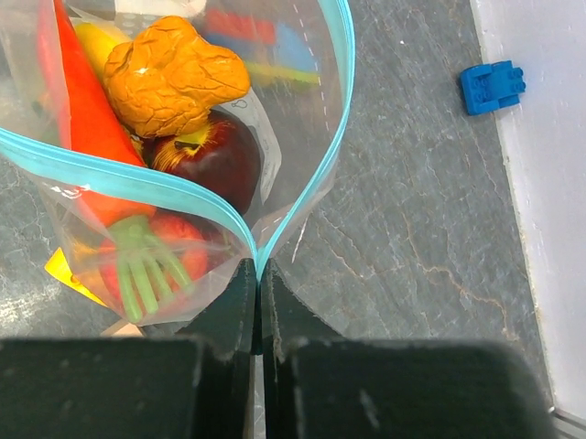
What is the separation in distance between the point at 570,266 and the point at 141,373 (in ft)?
2.074

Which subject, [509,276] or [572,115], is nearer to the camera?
[572,115]

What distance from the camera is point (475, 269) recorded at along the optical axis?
521mm

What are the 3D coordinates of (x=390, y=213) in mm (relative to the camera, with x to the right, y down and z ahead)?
(110, -7, 461)

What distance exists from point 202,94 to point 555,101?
466 millimetres

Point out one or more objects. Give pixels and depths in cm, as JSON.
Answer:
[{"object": "orange carrot", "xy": [83, 110], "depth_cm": 19.6}, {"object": "light-blue zipper", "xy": [106, 175], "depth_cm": 12.1}, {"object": "dark maroon apple", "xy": [217, 155], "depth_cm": 23.2}]

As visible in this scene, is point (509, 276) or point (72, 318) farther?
point (509, 276)

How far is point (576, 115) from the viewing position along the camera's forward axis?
0.482 m

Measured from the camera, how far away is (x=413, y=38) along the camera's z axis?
0.474 meters

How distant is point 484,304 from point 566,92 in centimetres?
27.1

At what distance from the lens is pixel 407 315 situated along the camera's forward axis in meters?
0.473

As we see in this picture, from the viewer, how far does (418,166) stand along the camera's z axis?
1.572 ft

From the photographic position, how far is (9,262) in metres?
0.297

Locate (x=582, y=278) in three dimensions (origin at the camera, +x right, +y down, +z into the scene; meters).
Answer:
(0.370, 0.076, 0.533)

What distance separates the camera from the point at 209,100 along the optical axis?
21.6 cm

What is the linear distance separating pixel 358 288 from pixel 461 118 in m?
0.253

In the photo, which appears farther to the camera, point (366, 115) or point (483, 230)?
point (483, 230)

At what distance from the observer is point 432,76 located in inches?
19.19
